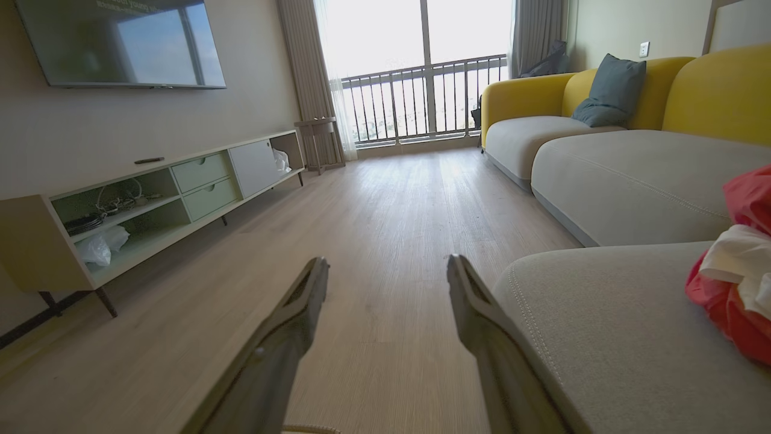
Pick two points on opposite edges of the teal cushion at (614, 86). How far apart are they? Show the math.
Actual size ≈ 32.2 cm
Endpoints: (597, 126), (627, 60)
Size in pixels = √((627 - 597)² + (126 - 60)²) = 72 px
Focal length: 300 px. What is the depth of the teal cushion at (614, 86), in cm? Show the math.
Depth = focal length · actual size / size in pixels = 300 · 32.2 / 72 = 134.2 cm
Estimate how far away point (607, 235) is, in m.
0.852
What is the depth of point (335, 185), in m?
2.463
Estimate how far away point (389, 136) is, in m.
3.544
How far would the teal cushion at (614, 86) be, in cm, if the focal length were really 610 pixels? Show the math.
Depth = focal length · actual size / size in pixels = 610 · 32.2 / 72 = 272.8 cm
